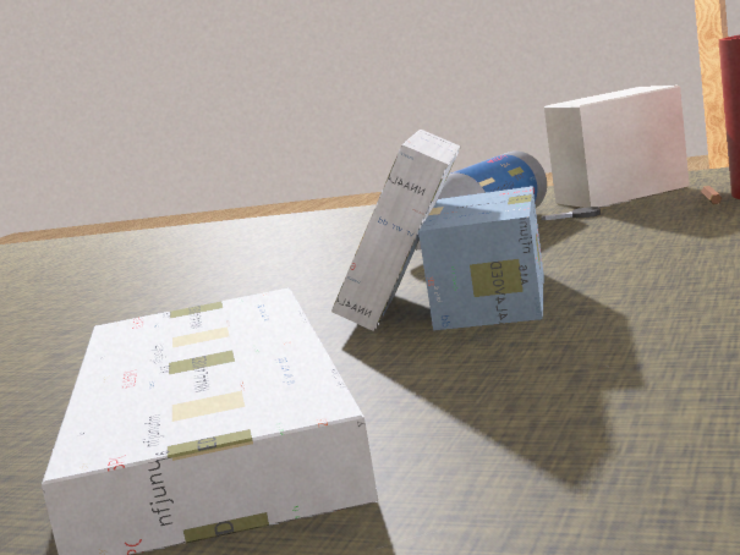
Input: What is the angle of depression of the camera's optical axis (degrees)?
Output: 12
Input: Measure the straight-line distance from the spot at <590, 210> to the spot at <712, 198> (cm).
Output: 8
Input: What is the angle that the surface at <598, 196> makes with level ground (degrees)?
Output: 90
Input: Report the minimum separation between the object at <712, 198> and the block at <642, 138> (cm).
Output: 4
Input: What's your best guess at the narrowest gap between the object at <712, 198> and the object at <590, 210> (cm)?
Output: 6
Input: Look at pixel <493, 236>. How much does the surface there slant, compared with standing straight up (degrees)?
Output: 0
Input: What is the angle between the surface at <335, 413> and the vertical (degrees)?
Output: 89
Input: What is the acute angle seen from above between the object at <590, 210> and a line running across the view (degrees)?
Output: 11
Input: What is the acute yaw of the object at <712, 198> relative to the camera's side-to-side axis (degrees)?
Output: 81
